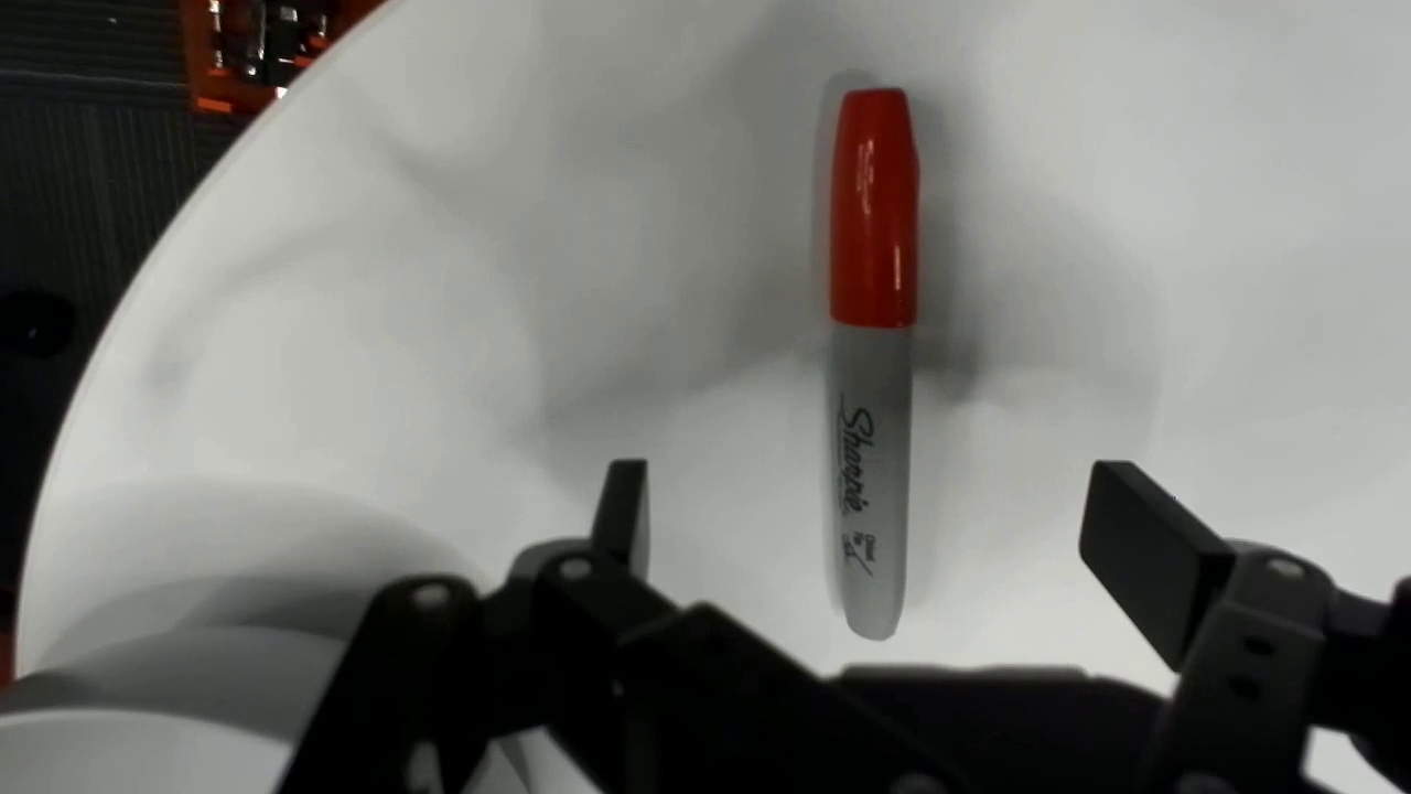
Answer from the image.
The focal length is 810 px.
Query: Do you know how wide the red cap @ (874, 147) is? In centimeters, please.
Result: About 1.9 centimeters, judging by the image.
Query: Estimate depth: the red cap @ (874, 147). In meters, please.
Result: It's roughly 0.173 meters from the lens.
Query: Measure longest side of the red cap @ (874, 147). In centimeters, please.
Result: 5.1 centimeters end to end.
